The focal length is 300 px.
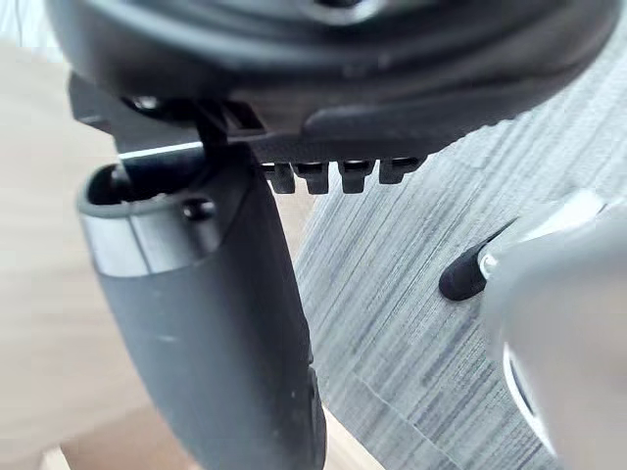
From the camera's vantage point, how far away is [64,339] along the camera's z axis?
0.343 meters

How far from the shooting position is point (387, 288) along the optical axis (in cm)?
59.6

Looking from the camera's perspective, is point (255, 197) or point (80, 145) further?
point (80, 145)

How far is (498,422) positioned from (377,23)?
0.643 meters

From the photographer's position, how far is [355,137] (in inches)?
2.66

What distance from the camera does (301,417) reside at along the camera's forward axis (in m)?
0.077

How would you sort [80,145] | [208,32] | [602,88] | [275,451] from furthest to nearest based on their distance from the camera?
[602,88]
[80,145]
[275,451]
[208,32]

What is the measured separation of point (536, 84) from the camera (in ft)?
0.171

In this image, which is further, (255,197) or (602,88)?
(602,88)

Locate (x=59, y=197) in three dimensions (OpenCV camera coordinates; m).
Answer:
(-0.252, -0.040, 0.285)

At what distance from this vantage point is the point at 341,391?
63.2 cm

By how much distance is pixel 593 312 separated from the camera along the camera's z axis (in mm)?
148

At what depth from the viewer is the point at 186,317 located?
5.3 cm

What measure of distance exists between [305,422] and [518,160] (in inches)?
22.60

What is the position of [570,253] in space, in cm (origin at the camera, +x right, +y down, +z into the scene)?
(15.0, 0.8, 17.6)

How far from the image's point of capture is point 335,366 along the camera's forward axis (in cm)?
64.1

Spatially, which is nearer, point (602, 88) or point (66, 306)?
point (66, 306)

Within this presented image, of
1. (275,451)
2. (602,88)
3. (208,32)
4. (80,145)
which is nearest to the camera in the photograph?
(208,32)

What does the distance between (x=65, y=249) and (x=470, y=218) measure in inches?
22.97

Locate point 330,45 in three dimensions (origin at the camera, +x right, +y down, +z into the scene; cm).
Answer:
(0.2, -2.8, 4.4)

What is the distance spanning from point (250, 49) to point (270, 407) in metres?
0.071

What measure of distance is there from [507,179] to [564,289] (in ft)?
1.342

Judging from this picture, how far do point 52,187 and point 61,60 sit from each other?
0.369 feet
